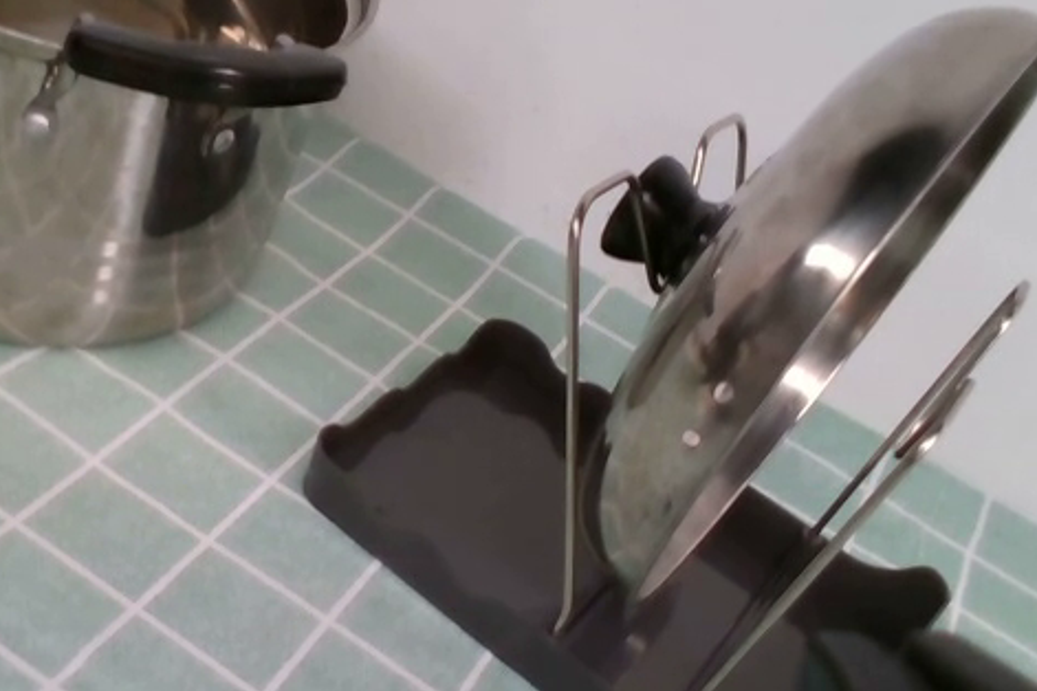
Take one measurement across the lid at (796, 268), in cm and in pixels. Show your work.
Actual span ≈ 18.2 cm
Endpoints: (599, 534), (990, 10)
Span in the image = √((990 − 599)² + (534 − 10)²) = 654 px
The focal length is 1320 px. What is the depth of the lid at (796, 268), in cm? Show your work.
Distance from the camera = focal length × actual span / span in the image = 1320 × 18.2 / 654 = 36.7 cm
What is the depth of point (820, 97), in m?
0.551
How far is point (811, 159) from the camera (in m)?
0.356
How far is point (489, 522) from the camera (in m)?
0.487
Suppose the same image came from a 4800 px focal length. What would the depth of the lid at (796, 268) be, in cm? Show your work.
Distance from the camera = focal length × actual span / span in the image = 4800 × 18.2 / 654 = 133.6 cm
